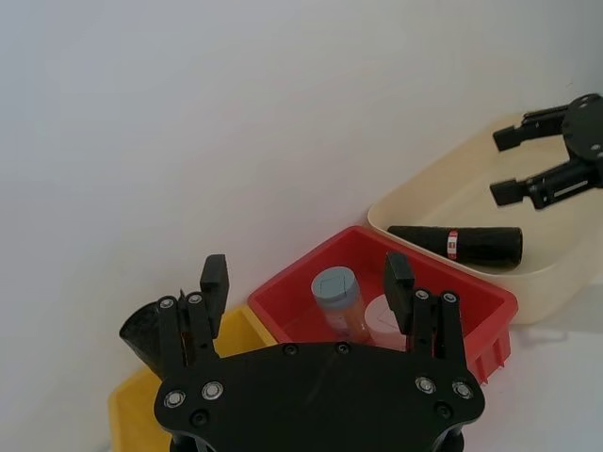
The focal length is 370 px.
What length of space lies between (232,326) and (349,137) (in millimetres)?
285

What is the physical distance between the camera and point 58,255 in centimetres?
35.6

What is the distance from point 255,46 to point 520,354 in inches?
16.29

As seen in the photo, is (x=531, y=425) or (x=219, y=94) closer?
(x=531, y=425)

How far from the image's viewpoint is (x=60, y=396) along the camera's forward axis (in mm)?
391

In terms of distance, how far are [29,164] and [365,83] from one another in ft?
1.284

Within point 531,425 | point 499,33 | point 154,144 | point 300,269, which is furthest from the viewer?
point 499,33

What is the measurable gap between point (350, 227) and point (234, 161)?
0.181 m

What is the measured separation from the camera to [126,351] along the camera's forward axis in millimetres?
413

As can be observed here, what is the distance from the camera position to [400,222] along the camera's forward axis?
0.550 metres

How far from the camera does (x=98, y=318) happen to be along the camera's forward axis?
1.277 feet

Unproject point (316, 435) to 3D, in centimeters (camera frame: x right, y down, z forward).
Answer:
(0.4, 5.2, 9.3)

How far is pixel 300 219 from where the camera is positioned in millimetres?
487

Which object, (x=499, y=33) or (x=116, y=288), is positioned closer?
(x=116, y=288)

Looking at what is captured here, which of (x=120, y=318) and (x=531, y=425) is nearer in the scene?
(x=531, y=425)

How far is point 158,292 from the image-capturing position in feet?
1.360

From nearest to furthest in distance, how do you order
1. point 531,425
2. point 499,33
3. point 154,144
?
1. point 531,425
2. point 154,144
3. point 499,33

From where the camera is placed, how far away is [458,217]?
1.778 ft

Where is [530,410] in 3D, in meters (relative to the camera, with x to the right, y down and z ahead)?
(0.191, 0.152, 0.305)

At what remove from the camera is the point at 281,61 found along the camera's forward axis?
425 millimetres

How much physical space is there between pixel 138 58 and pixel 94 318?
0.875ft

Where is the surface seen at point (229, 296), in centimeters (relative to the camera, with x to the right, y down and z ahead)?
(-8.8, 8.4, 45.6)

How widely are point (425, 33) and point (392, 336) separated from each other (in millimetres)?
432
